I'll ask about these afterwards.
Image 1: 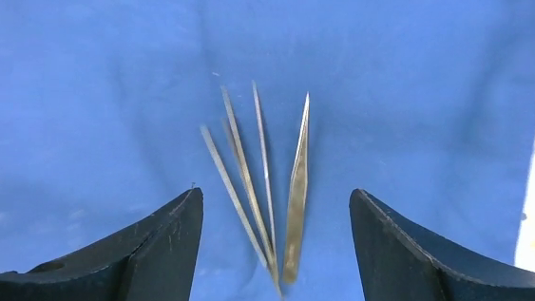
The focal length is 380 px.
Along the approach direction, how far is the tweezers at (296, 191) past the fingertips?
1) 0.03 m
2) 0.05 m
2
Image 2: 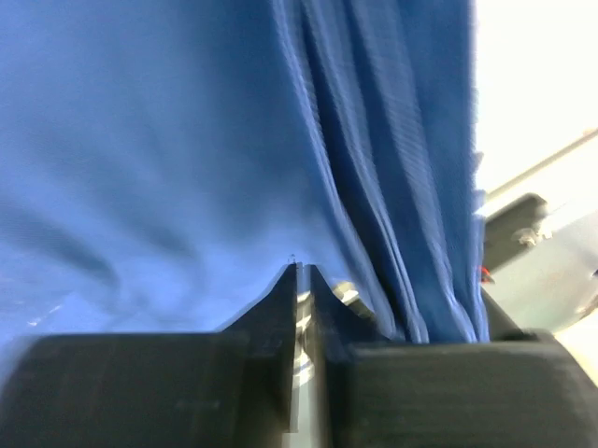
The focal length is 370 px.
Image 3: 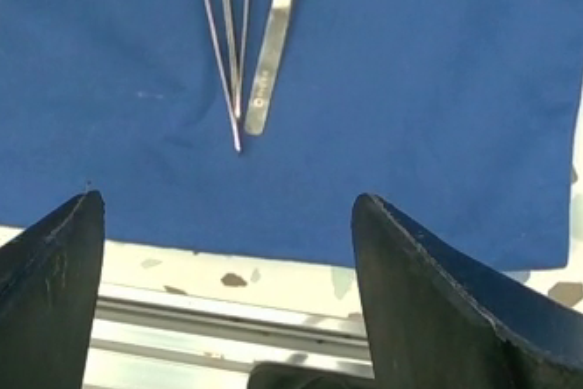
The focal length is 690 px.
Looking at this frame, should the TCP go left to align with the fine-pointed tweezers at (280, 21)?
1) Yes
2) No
2
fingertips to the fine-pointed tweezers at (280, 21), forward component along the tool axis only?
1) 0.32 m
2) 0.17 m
2
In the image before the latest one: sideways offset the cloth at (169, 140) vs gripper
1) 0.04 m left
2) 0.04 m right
1
